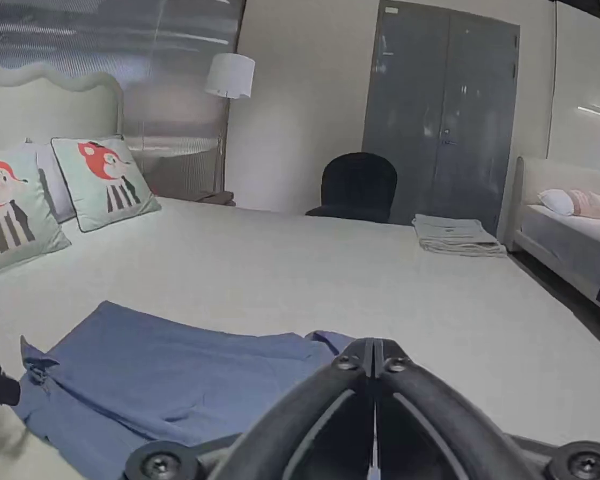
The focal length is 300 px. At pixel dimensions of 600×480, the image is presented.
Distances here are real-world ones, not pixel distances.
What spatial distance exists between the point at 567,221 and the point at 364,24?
246.8 centimetres

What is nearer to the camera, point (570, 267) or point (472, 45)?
point (570, 267)

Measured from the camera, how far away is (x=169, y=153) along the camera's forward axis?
2.15 m

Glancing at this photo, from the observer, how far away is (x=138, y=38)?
1498mm

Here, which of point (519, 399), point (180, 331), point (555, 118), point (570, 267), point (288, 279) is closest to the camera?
point (519, 399)

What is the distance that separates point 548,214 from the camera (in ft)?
6.00

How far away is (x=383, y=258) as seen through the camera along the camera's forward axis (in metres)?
0.87

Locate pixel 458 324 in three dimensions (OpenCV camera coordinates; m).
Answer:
(0.299, 0.173, 0.524)

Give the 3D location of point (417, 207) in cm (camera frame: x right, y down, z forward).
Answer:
(110.4, -29.8, 270.3)

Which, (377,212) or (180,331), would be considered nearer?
(180,331)

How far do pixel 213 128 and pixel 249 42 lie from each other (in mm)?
944

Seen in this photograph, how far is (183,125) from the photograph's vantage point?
2233 mm

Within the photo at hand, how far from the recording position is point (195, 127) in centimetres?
239.5

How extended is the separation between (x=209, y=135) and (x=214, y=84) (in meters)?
0.63

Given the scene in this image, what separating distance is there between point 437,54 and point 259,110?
1.76m

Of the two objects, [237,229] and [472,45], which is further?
[472,45]

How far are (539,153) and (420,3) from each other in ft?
6.28

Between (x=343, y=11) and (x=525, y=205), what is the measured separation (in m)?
2.53

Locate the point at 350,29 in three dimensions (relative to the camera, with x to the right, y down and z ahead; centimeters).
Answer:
(36.8, -194.3, 236.0)

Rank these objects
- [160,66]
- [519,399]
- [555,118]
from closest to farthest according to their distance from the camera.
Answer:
[519,399] < [160,66] < [555,118]

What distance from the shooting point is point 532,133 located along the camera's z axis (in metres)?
2.19

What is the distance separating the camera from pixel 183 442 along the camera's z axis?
11.50 inches

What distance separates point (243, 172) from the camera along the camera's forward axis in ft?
9.59
